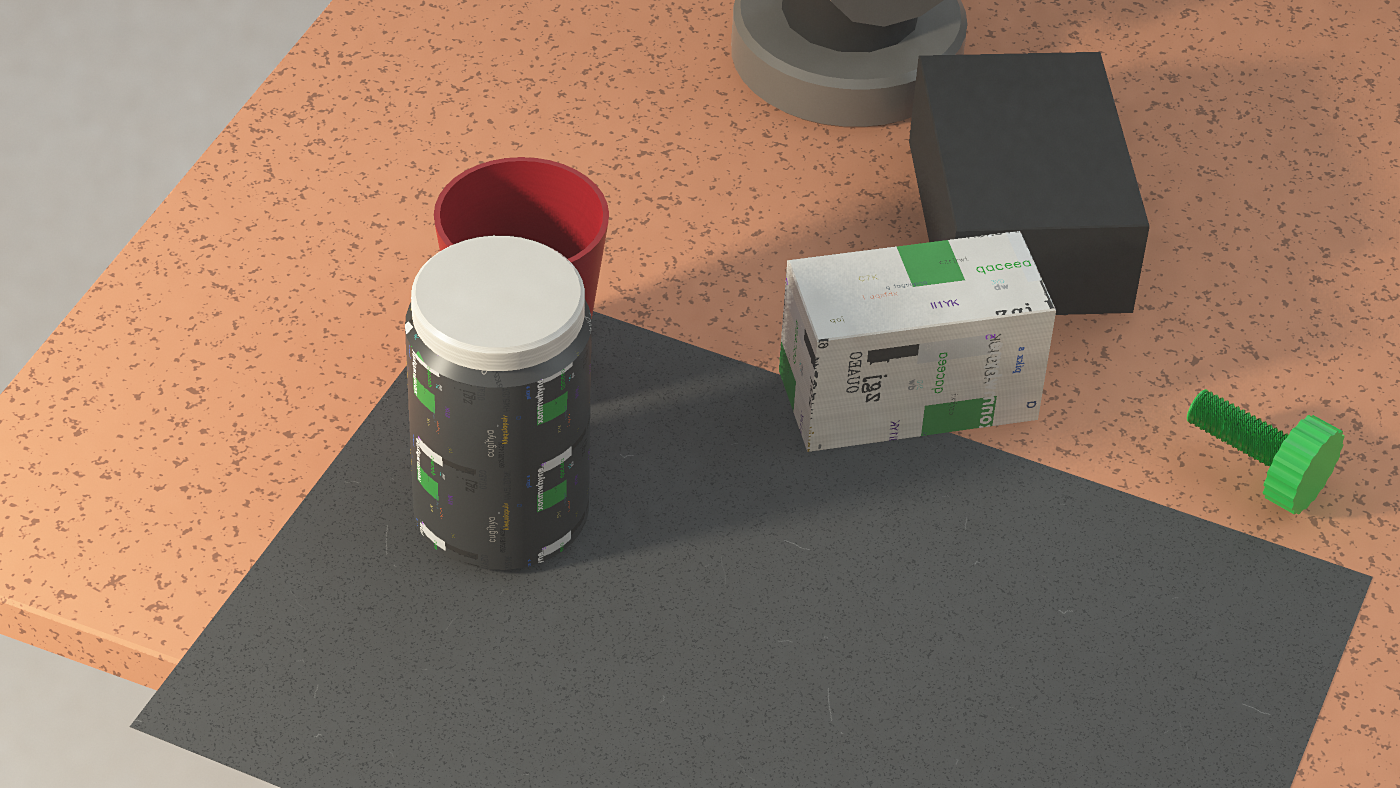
1. I need to know: is the surface at <815, 339> over 2 feet from the camera?
Yes.
2. Find the difference in distance from the camera, the surface at <26, 663> versus the jar located at <499, 402>.
3.2 feet.
3. So how far away from us is the bolt located at <1284, 454> in this picture?
4.8 feet.
4. Farther one, the surface at <1193, 133> or the surface at <493, 475>?
The surface at <1193, 133>.
5. Now find how far the surface at <1216, 378> is from the surface at <961, 329>.
0.6 feet.
